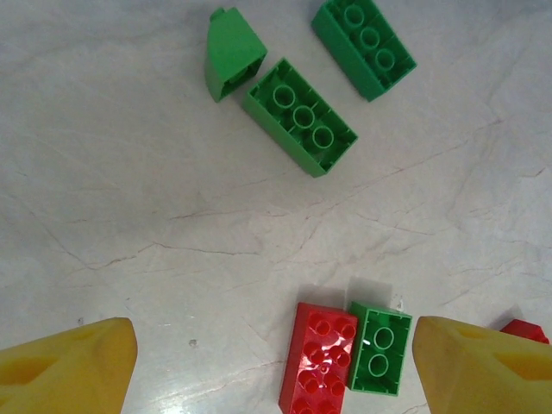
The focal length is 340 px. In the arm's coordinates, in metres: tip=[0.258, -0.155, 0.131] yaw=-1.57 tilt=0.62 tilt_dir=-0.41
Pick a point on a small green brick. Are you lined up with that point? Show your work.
Small green brick: at (382, 332)
Where the gripper would land, going straight down: (220, 287)
Error right in the image ~ 0.095 m
Error up in the image ~ -0.029 m
Image right, in the arm's axes = (cos(yaw), sin(yaw)) = (cos(-1.57), sin(-1.57)) = (0.001, -1.000)
Image up, in the arm's axes = (-sin(yaw), cos(yaw)) = (1.000, 0.001)
Move = error right * image right + error up * image up = 0.095 * (0.001, -1.000) + (-0.029) * (1.000, 0.001) = (-0.029, -0.095) m
Goal = tip + move = (0.258, -0.155) + (-0.029, -0.095) = (0.229, -0.250) m
Distance to move = sqrt((-0.029)**2 + (-0.095)**2) = 0.099 m
Lined up (within 0.02 m)? 0.099 >= 0.02, so no
